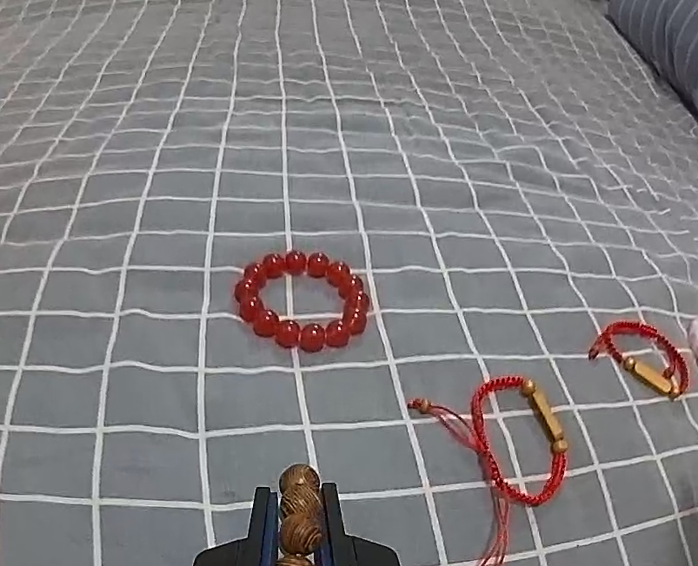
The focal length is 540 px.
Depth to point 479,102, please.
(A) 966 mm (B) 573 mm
B
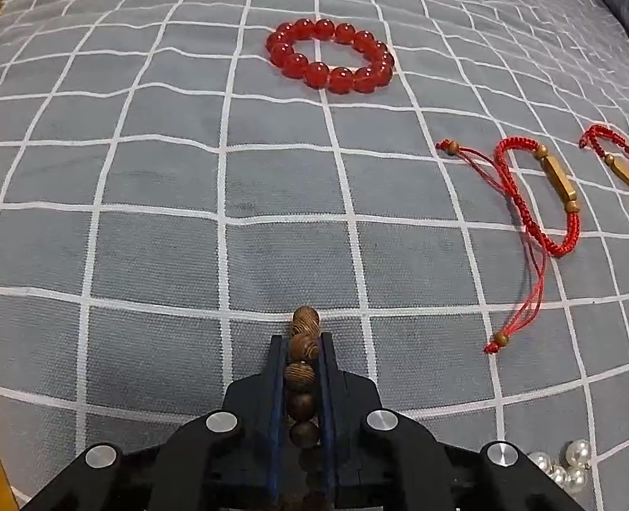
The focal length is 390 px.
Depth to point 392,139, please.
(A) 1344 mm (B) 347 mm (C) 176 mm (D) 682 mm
C
